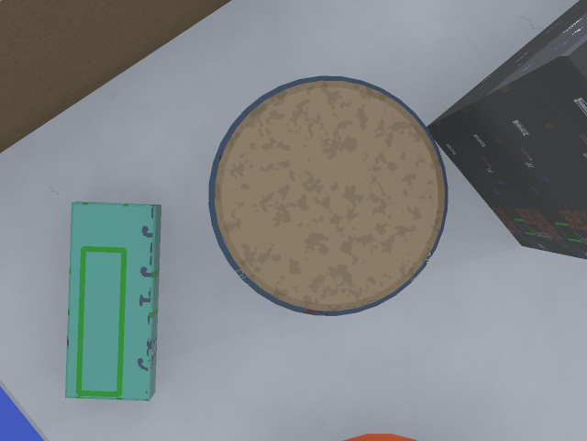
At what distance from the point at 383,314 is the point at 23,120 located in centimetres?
14.9

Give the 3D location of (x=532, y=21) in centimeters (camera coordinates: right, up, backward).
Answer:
(8.8, 7.3, -56.5)

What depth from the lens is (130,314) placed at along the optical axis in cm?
54.2

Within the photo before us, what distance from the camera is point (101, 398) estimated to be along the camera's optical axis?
54.3 cm

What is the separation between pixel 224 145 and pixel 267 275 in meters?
0.042

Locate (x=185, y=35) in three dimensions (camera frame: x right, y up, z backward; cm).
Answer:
(-4.0, 6.8, -56.5)

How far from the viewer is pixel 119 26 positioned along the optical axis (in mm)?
470

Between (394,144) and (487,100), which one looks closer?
(487,100)

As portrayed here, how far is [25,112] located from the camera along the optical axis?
20.22 inches

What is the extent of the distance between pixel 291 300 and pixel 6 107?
125 mm

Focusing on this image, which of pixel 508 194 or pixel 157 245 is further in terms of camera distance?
pixel 157 245

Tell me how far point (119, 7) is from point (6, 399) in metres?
0.835

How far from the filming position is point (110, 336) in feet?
1.779

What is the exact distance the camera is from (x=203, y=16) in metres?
0.558

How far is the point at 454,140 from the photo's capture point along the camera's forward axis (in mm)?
511

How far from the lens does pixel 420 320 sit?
0.567m

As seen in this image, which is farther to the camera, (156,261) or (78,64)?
(156,261)

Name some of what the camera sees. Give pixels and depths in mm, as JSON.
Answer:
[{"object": "jar", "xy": [327, 196], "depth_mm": 415}]
